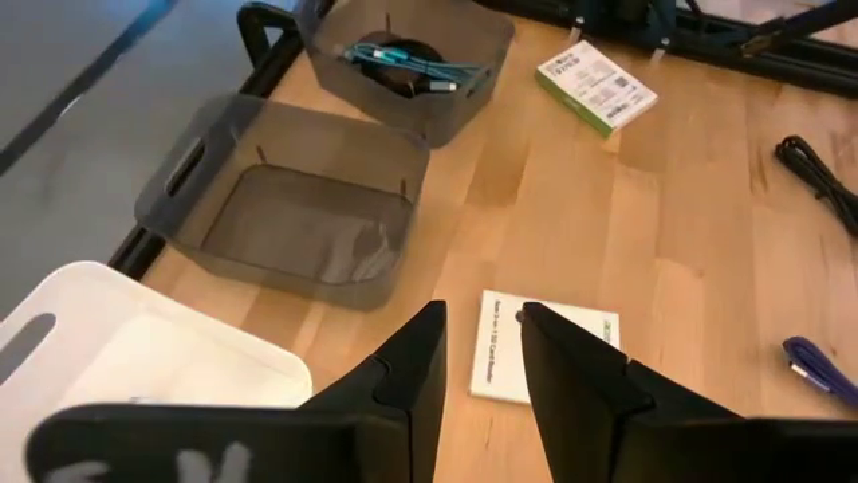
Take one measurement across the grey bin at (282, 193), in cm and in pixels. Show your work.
Actual size ≈ 20.6 cm
Opposite edges: (162, 166), (409, 226)
Apparent size = √((409 − 162)² + (226 − 166)²) = 254 px
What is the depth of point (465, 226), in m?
0.413
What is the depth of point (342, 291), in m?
0.326
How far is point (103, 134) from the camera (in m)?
1.539
